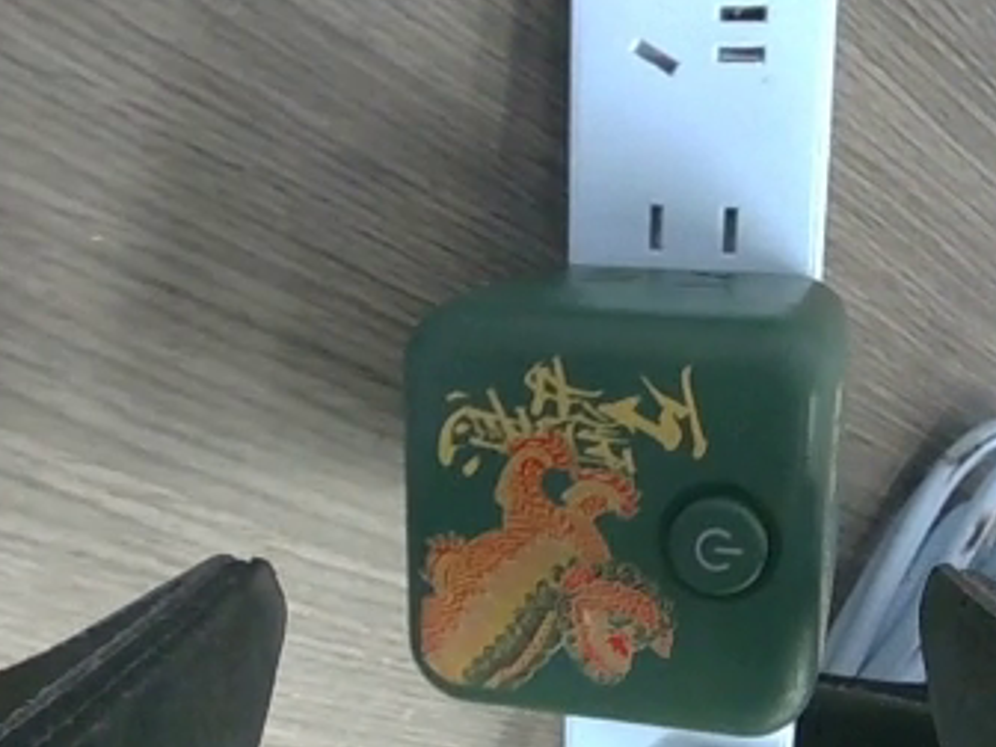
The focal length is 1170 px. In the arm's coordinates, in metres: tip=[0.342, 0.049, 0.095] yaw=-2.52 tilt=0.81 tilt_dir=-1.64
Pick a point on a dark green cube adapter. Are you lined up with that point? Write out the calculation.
Dark green cube adapter: at (623, 431)
Going straight down, the gripper lands at: (596, 581)
Offset right in the picture ≈ 0.002 m
Offset up in the picture ≈ 0.020 m
Picture right, in the arm's axes = (cos(yaw), sin(yaw)) = (cos(-2.52), sin(-2.52)) = (-0.813, -0.582)
Picture up, in the arm's axes = (-sin(yaw), cos(yaw)) = (0.582, -0.813)
Move = offset right * picture right + offset up * picture up = 0.002 * (-0.813, -0.582) + 0.020 * (0.582, -0.813) = (0.010, -0.017) m
Target = tip + move = (0.342, 0.049) + (0.010, -0.017) = (0.352, 0.032) m
Length of the move = sqrt(0.010^2 + (-0.017)^2) = 0.01972 m
Lined up (within 0.02 m)? 0.01972 < 0.02, so yes
